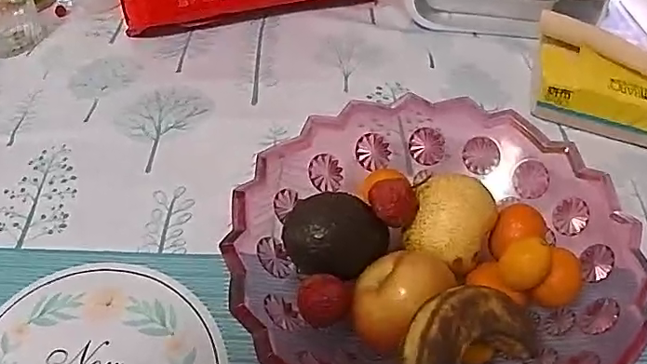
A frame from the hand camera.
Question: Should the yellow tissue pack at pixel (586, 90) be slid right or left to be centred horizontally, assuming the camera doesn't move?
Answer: left

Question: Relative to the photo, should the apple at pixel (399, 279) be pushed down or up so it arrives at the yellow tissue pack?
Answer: up

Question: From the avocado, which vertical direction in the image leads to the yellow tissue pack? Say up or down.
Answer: up

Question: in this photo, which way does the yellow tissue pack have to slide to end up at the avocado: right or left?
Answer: left

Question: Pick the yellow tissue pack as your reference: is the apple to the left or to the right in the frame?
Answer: left

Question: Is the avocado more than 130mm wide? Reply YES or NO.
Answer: NO

